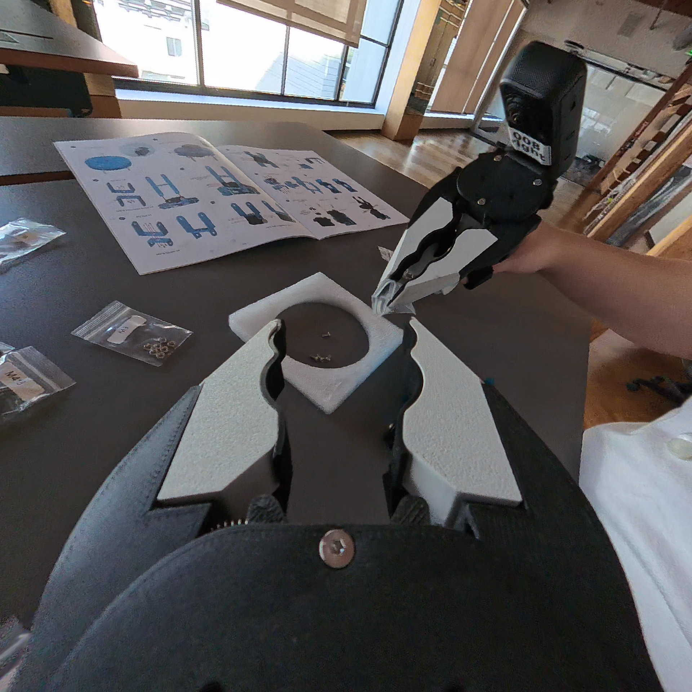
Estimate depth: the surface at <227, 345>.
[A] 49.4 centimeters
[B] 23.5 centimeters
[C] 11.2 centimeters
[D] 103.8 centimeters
B
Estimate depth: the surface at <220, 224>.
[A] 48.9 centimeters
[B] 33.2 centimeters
B
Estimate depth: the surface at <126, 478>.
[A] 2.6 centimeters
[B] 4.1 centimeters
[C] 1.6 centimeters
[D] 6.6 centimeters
D
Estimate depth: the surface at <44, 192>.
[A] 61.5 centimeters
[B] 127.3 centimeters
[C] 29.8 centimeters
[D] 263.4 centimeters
C
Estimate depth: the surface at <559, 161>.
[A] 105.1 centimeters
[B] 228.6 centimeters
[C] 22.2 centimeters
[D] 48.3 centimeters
C
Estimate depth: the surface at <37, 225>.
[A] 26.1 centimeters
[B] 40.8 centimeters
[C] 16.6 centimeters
A
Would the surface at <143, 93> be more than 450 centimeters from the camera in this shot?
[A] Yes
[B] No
B
